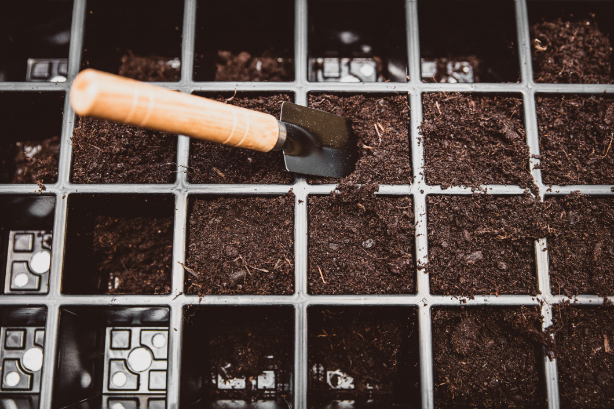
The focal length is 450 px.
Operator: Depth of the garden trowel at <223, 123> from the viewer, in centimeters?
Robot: About 20.6 centimeters.
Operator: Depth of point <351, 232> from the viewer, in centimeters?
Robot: About 27.2 centimeters.
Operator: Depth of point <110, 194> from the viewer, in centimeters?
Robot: About 27.1 centimeters.
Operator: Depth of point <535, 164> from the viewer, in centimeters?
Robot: About 27.2 centimeters.
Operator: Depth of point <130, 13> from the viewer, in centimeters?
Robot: About 29.5 centimeters.
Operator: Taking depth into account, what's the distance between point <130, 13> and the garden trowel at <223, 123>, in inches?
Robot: About 5.8 inches.
